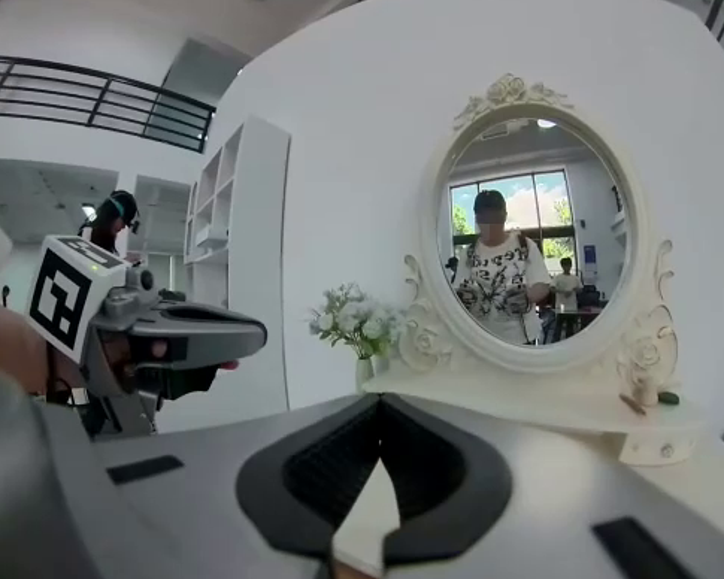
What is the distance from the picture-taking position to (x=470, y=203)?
48.8 cm

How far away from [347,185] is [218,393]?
0.937 metres

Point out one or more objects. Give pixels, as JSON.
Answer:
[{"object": "oval mirror", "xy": [535, 232]}]

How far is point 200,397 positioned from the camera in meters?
0.741

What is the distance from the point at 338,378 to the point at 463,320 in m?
0.496

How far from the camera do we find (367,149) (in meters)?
0.667

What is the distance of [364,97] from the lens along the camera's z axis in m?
0.674

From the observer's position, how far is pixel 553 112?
31.9 centimetres

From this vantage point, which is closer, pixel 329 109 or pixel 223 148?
pixel 329 109

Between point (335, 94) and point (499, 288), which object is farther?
point (335, 94)

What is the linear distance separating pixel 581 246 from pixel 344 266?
25.58 inches

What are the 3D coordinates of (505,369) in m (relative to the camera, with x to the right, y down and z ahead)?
(0.308, 0.178, 0.424)

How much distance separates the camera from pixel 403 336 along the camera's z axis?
1.868 ft

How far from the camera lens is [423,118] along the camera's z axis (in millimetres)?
537

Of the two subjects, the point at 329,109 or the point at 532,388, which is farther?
the point at 329,109

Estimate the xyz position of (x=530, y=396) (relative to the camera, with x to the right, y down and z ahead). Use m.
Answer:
(0.349, 0.229, 0.378)

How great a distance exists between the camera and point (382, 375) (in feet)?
1.916

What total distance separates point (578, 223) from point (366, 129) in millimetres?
689
